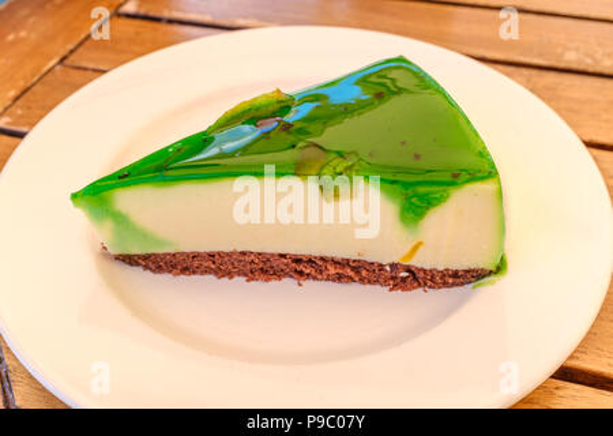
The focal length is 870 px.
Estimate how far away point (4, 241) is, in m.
0.239
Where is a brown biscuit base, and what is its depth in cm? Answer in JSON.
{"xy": [303, 270], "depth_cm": 25.0}
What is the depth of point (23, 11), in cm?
33.7
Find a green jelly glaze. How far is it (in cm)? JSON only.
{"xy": [334, 139], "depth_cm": 24.1}
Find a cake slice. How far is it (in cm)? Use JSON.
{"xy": [316, 188], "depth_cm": 23.8}
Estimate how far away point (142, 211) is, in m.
0.248
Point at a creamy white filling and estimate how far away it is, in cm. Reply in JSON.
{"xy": [393, 240], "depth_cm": 24.6}
